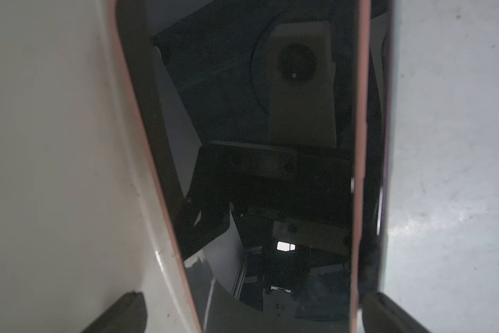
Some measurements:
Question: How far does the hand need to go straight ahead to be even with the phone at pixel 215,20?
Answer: 2.3 centimetres forward.

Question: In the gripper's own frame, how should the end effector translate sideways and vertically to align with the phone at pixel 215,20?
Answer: 0.9 centimetres left; 9.1 centimetres up.

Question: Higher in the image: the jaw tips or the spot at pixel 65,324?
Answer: The jaw tips.

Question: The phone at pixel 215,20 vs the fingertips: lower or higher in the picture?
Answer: Higher.

